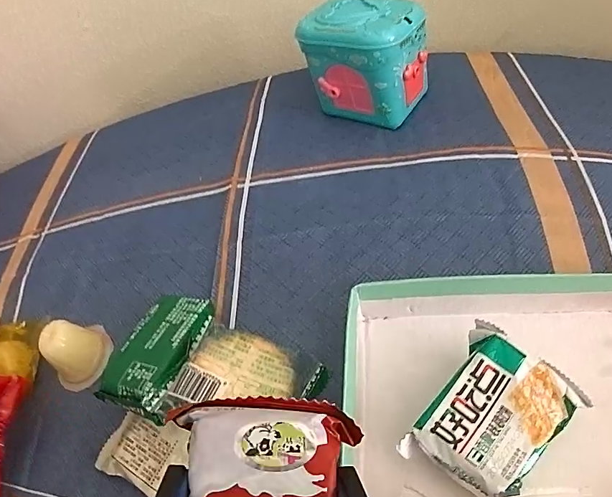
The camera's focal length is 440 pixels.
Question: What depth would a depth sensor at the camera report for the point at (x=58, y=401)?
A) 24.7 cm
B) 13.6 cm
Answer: A

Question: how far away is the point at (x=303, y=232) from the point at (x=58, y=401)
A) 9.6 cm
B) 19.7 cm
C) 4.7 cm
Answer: B

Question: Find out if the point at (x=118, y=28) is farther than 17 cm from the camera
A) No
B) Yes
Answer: B

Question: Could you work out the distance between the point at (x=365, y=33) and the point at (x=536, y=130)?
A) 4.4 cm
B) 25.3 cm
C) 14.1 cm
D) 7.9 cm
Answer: C

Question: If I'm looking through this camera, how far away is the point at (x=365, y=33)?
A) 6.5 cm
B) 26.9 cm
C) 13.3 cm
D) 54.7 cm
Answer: B

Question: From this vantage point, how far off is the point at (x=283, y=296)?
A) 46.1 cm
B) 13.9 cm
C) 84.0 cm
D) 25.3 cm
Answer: D

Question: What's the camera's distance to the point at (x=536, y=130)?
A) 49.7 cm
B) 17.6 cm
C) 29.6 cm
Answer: C

